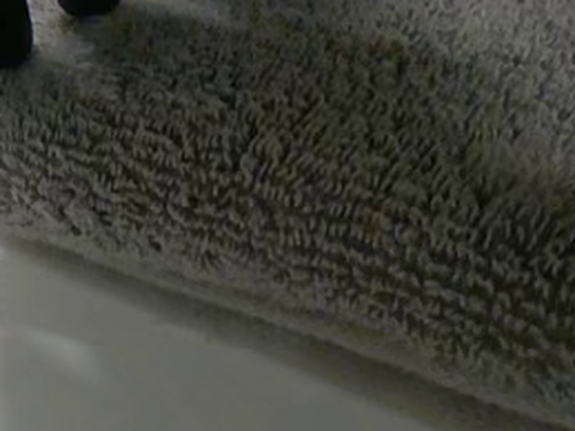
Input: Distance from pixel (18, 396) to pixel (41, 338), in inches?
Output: 0.7 in
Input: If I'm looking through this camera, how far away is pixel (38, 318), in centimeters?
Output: 18.9 cm
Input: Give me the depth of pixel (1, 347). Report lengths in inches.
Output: 7.2 in
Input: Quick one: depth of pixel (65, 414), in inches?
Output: 6.2 in
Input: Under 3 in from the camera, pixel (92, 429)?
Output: nope
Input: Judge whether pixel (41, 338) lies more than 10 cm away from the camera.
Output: yep
